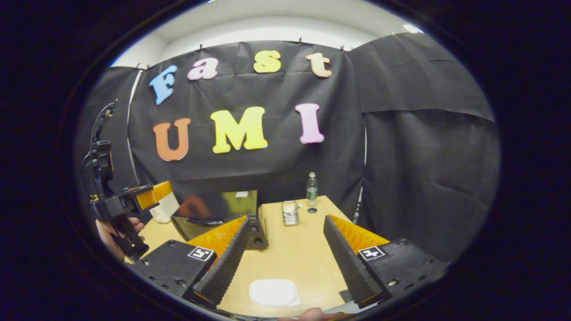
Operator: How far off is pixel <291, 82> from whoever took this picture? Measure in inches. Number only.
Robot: 33.1
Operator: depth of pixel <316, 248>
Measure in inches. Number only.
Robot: 16.2
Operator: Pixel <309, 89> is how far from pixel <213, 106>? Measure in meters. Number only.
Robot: 0.661
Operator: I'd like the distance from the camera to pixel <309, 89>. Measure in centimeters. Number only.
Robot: 87.6
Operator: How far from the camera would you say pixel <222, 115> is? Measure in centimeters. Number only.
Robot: 77.7
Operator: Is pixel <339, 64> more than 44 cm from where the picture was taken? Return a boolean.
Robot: True
